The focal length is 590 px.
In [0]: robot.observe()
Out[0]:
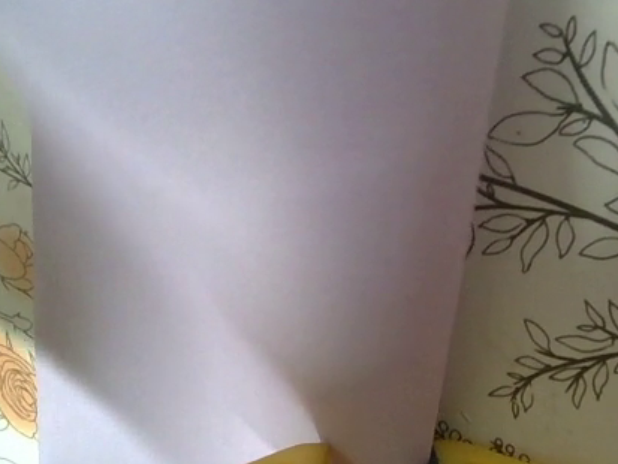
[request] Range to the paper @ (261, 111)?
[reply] 9.1 centimeters
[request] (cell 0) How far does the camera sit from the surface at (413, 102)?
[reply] 7.8 centimeters
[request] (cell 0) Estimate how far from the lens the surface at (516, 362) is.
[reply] 7.9 centimeters
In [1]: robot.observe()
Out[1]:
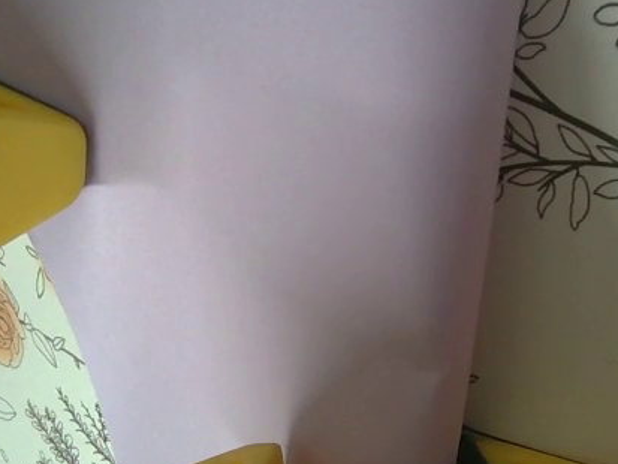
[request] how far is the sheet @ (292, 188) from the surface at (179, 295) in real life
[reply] 3.6 centimeters
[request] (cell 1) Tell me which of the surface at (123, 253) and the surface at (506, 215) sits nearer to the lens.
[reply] the surface at (506, 215)
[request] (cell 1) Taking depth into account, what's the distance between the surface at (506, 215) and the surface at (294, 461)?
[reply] 5.5 centimeters
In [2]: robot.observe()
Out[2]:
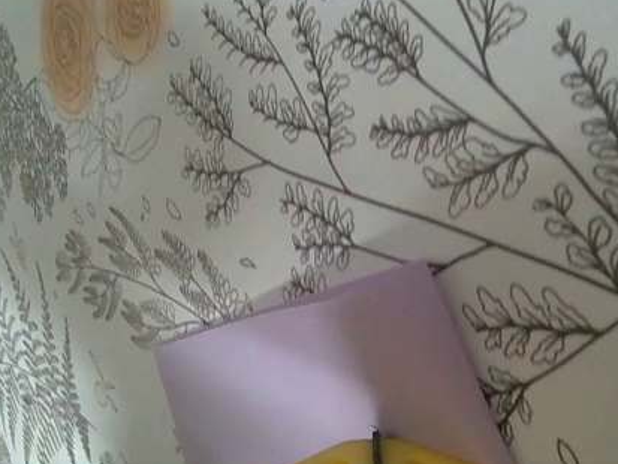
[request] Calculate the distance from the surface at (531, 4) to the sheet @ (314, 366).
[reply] 6.6 centimeters
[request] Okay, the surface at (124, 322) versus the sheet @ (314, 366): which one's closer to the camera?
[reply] the sheet @ (314, 366)
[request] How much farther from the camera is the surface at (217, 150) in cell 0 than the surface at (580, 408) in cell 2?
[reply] 3.0 centimeters
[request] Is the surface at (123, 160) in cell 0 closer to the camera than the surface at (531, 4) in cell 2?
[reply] no
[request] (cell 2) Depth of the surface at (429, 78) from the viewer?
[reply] 7.9 centimeters
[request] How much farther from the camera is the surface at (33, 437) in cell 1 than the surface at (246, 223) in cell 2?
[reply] 6.1 centimeters
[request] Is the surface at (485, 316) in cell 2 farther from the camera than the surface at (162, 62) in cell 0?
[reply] no
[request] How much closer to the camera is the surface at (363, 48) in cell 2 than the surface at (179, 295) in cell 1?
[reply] 2.2 centimeters
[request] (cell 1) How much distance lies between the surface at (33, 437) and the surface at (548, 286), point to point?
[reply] 16.0 centimeters
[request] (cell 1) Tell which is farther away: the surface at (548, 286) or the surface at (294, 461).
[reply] the surface at (294, 461)
